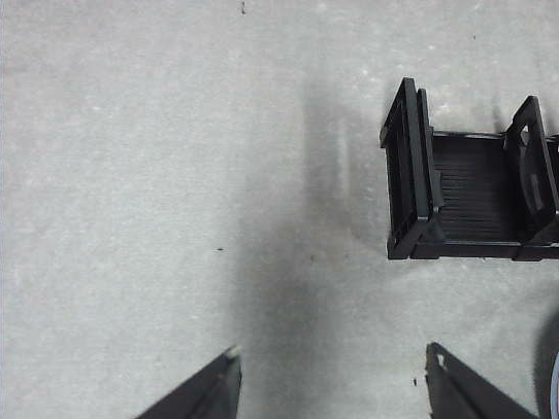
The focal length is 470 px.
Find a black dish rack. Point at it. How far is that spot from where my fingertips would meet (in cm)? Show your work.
Where the fingertips would meet: pixel (338, 359), depth ≈ 12.3 cm
Black dish rack: pixel (491, 196), depth ≈ 41.8 cm
Forward = object depth - fingertip depth = 41.8 - 12.3 = 29.5 cm
Right of the fingertips ≈ 13.8 cm
Down from the fingertips ≈ -7.6 cm
Total distance = sqrt(forward^2 + right^2 + down^2) = sqrt(29.5^2 + 13.8^2 + (-7.6)^2) = 33.4 cm
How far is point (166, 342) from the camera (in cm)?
34.3
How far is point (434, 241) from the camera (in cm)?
37.3
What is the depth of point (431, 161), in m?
0.335
